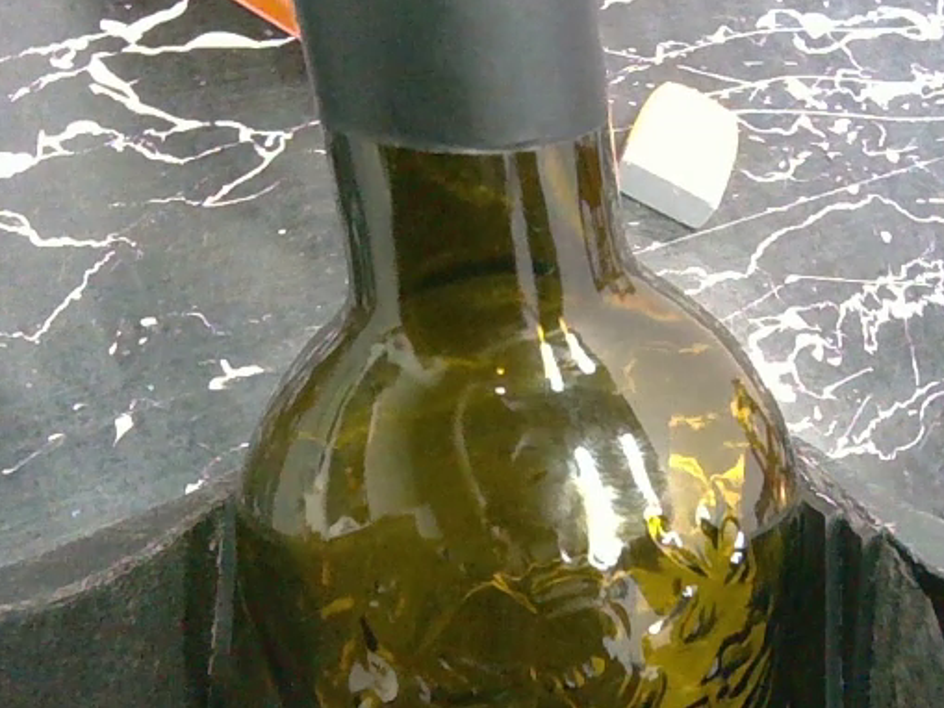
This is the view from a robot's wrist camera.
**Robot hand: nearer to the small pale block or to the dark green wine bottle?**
the dark green wine bottle

